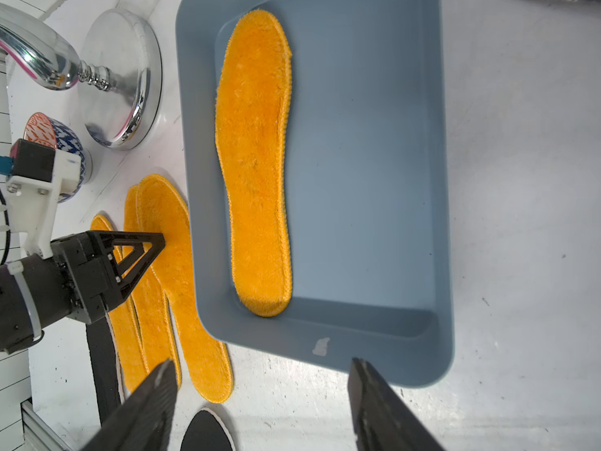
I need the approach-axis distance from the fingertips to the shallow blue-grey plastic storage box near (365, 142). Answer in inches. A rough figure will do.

5

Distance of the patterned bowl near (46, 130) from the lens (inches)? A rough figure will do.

15

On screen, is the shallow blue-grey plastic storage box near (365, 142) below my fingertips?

no

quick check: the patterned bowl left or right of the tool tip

left

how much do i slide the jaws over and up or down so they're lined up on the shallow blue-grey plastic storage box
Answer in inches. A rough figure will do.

3 to the right / 2 up

